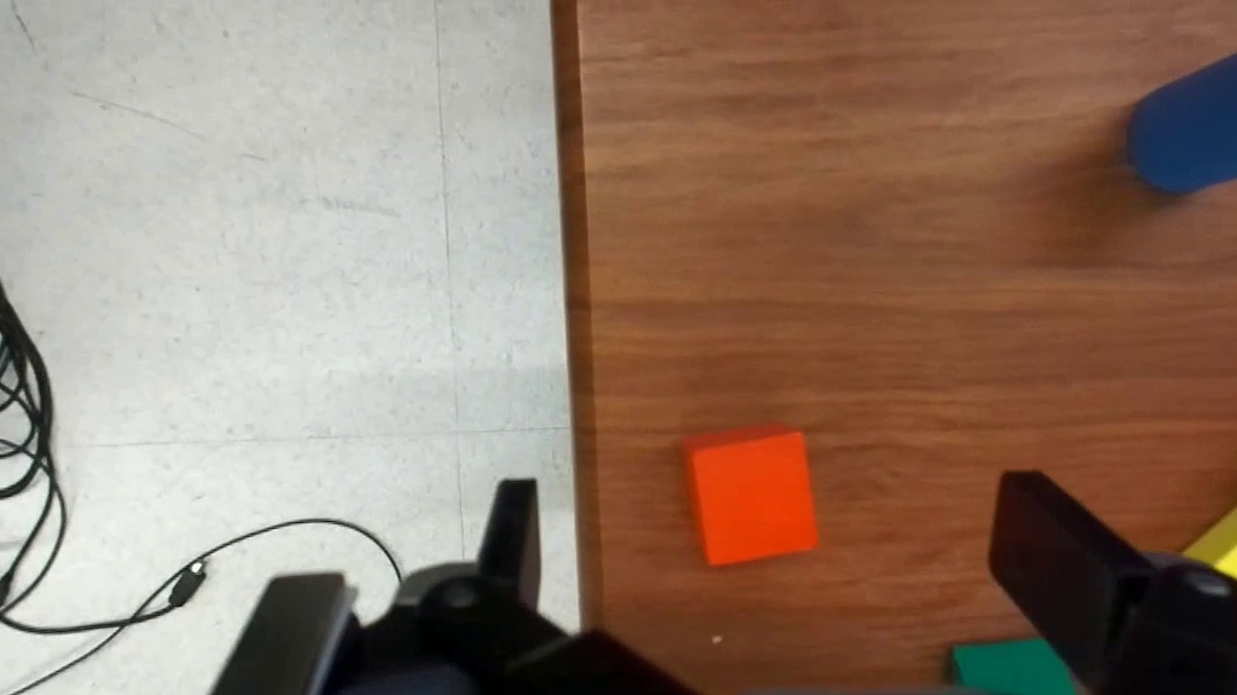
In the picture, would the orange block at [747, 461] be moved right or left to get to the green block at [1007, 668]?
right
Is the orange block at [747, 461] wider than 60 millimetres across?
No.
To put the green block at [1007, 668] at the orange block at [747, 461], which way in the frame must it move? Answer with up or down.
up
